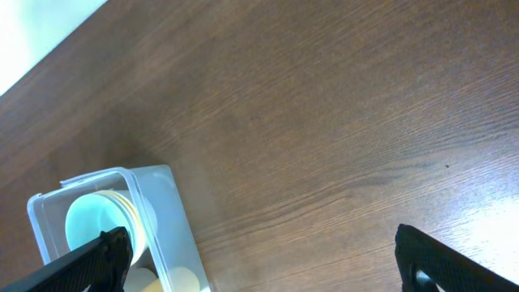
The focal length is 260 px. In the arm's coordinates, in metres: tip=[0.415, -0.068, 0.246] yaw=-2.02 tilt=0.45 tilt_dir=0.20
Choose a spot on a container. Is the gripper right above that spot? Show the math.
Container: pixel (170, 255)
Going straight down, the gripper lands at: (314, 158)
Gap right in the image ≈ -0.170 m
Gap up in the image ≈ -0.123 m
Image right, in the arm's axes = (cos(yaw), sin(yaw)) = (cos(-2.02), sin(-2.02)) = (-0.434, -0.901)
Image up, in the arm's axes = (-sin(yaw), cos(yaw)) = (0.901, -0.434)
Move = gap right × image right + gap up × image up = -0.170 × (-0.434, -0.901) + (-0.123) × (0.901, -0.434) = (-0.037, 0.207) m
New position = tip + move = (0.415, -0.068) + (-0.037, 0.207) = (0.378, 0.139) m
Length of the move = √((-0.037)² + 0.207²) = 0.210 m
Lined up (within 0.02 m)? 0.210 ≥ 0.02, so no
